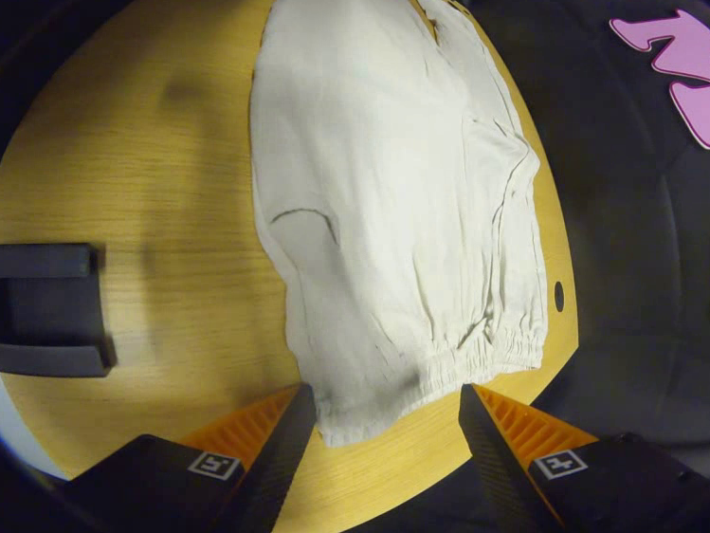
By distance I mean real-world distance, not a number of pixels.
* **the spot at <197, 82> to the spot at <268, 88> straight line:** 4.5 cm
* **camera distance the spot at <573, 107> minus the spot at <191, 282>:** 30.9 cm
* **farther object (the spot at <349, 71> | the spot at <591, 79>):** The spot at <591, 79>
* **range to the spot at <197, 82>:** 12.4 cm
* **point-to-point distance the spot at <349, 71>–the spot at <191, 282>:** 20.1 cm
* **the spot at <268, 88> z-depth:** 15.0 cm
